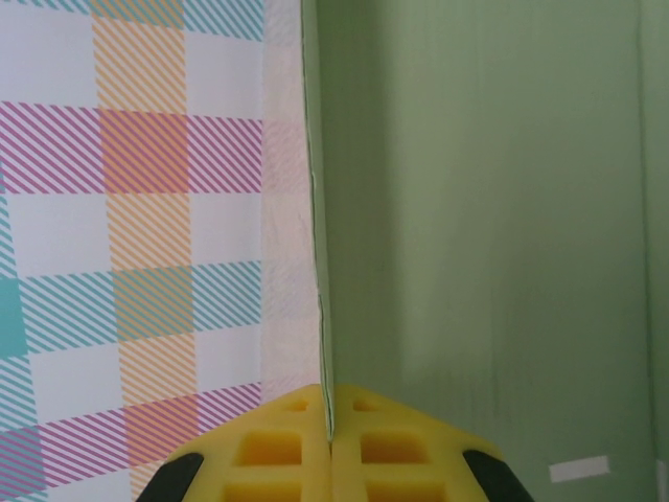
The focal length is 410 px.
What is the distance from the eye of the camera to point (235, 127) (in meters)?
0.48

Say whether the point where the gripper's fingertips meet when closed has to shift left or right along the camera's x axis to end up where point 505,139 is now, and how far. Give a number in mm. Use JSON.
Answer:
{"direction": "right", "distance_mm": 46}

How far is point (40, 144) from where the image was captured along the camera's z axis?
1.341 ft

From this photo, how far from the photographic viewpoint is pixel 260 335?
0.56 m

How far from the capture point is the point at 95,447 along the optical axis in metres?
0.50

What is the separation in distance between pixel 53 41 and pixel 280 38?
0.725ft

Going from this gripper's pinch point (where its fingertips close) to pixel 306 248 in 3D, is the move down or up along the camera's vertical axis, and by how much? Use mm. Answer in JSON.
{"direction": "up", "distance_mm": 39}

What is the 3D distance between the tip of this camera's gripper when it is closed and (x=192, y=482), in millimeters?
42

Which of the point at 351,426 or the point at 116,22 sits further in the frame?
the point at 116,22

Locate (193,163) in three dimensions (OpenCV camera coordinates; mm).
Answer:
(-156, -103, 474)

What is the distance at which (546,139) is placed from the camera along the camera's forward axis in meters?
0.11

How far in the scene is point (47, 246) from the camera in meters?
0.43

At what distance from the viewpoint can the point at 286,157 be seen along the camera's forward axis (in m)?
0.40

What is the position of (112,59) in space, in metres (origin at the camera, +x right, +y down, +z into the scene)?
(-0.223, -0.199, 0.418)

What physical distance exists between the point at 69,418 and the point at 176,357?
13.5 cm

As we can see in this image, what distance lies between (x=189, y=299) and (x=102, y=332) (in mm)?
102

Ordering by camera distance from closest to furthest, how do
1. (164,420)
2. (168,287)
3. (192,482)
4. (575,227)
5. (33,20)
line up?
(192,482) → (575,227) → (33,20) → (168,287) → (164,420)

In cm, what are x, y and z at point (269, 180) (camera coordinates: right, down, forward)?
(-6.6, -7.9, 45.3)

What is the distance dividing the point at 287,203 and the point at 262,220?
85 millimetres

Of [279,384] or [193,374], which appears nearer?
[279,384]

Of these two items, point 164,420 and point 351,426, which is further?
point 164,420

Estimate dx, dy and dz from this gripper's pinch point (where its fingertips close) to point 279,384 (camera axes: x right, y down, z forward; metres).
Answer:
(-0.056, 0.115, 0.373)

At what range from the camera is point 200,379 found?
0.54 meters

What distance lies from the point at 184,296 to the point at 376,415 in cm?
46.7

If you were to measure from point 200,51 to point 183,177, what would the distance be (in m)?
0.14

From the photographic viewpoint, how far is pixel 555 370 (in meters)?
0.11

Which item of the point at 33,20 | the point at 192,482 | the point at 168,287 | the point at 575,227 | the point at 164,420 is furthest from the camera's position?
the point at 164,420
